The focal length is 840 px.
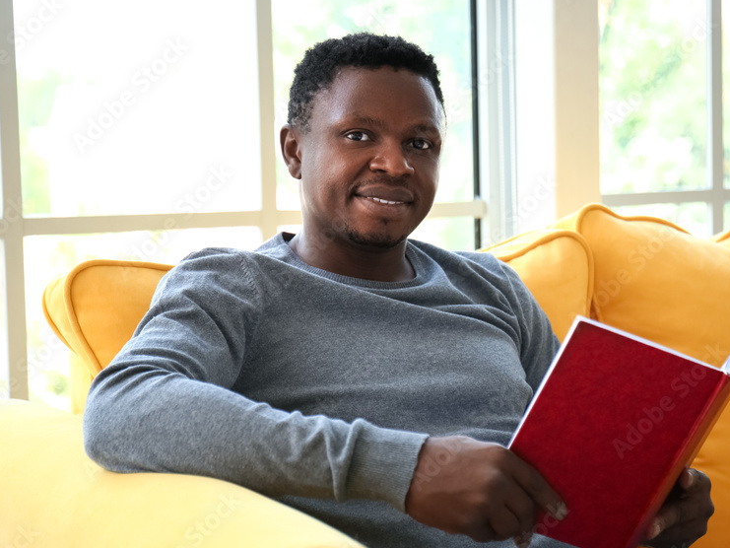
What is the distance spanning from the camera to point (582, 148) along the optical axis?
189 cm

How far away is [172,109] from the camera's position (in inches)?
70.7

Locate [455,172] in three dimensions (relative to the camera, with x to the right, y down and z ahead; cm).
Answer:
(22, -25, 206)

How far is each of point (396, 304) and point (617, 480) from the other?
40 cm

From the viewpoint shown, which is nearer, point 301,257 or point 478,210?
point 301,257

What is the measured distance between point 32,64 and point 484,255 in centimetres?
99

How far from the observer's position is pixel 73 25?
171 centimetres

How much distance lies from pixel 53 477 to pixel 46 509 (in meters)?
0.04

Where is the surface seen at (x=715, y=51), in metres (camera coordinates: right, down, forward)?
(0.93, -0.59, 2.20)

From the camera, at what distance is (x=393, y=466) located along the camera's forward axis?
77 cm

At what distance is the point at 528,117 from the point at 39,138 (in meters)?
1.07

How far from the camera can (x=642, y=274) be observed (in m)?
1.42

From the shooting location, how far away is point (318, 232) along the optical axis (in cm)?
122

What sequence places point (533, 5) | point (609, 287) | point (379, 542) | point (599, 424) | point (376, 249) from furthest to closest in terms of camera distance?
point (533, 5), point (609, 287), point (376, 249), point (379, 542), point (599, 424)

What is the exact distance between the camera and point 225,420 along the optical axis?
0.80 meters

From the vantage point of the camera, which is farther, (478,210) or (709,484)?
(478,210)

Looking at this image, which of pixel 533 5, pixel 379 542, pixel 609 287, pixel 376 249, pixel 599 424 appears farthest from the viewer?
pixel 533 5

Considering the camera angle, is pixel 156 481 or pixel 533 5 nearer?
pixel 156 481

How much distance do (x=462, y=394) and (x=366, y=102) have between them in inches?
16.5

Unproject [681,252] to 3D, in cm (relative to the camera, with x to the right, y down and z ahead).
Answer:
(54, -4, 143)

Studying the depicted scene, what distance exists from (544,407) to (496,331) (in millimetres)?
421

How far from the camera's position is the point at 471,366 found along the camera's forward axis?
1.12m

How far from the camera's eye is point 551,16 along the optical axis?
186 centimetres
